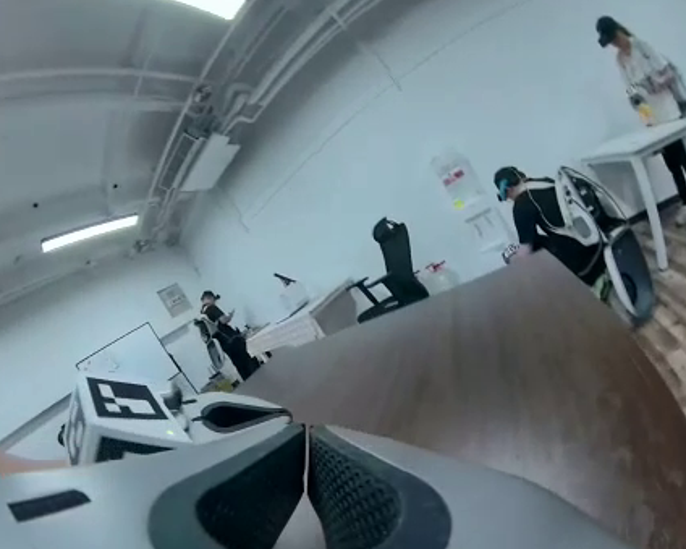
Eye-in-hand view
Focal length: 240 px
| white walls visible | yes |
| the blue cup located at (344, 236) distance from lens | no blue cup in view |
